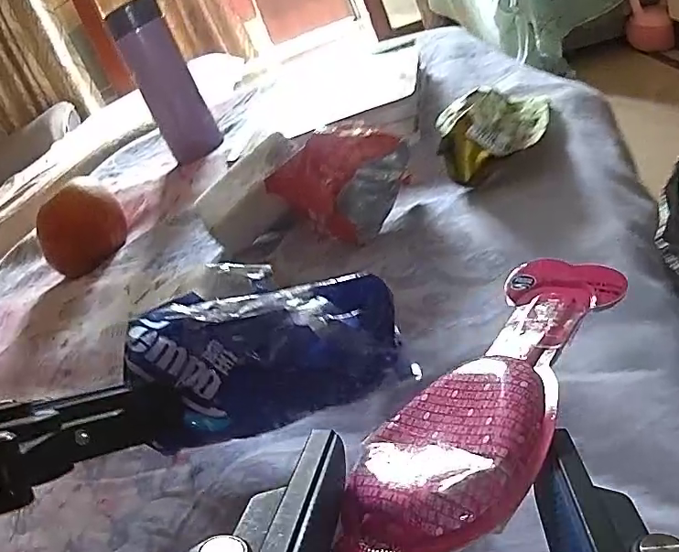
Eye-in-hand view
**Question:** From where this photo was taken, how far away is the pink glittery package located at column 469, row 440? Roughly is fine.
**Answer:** Somewhere near 103 mm.

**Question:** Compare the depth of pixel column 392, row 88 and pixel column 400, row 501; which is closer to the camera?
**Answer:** It looks like pixel column 400, row 501 is nearer.

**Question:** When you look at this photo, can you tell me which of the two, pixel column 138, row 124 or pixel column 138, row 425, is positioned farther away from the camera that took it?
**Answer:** It would be pixel column 138, row 124.

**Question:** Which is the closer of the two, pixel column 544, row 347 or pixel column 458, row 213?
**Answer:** Pretty sure it's pixel column 544, row 347.

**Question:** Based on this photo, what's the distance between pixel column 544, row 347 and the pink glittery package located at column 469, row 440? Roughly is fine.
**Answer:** About 33 mm, straight-line.

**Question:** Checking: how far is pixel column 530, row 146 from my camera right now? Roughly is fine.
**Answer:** The camera is 268 mm from pixel column 530, row 146.

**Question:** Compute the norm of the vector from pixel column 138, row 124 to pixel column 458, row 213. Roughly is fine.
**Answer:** About 1598 mm, straight-line.

